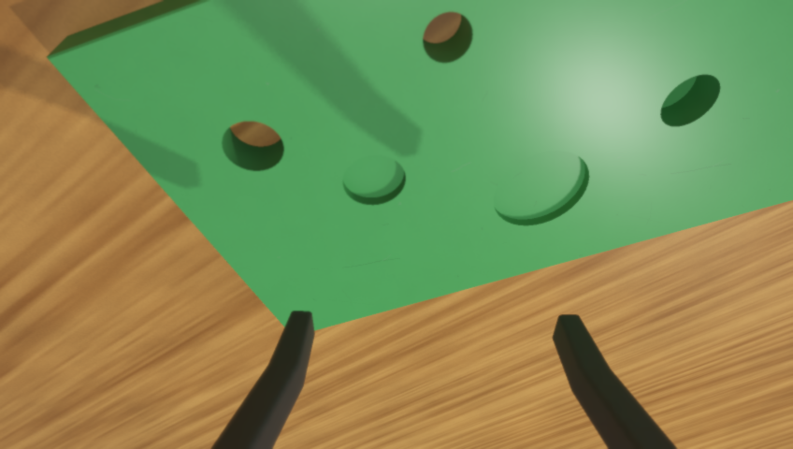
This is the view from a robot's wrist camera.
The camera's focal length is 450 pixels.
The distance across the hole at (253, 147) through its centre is 1.7 cm.
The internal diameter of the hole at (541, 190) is 3.4 cm.
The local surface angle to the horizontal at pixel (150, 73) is 0 degrees.
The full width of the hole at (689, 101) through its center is 1.8 cm.
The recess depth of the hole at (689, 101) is 1.2 cm.
